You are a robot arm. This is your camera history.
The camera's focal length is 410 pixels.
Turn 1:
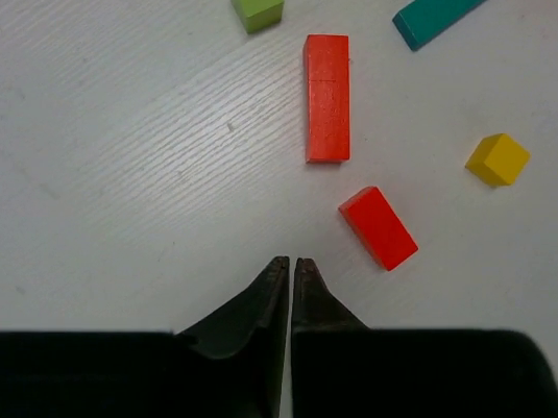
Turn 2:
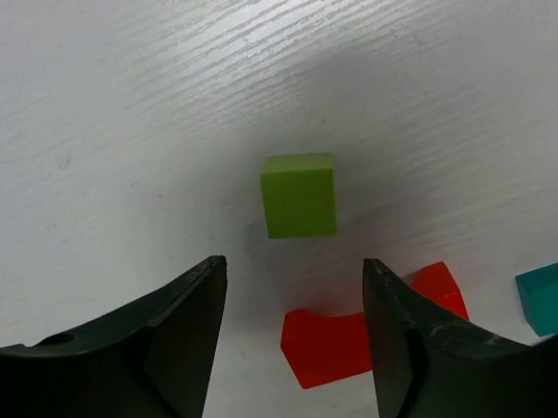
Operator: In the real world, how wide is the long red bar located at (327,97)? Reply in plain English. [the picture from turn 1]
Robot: About 26 mm, judging by the image.
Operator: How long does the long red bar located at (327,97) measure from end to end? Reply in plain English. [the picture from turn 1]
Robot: I'd say 76 mm.
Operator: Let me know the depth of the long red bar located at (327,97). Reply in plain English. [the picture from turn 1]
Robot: Estimated at 247 mm.
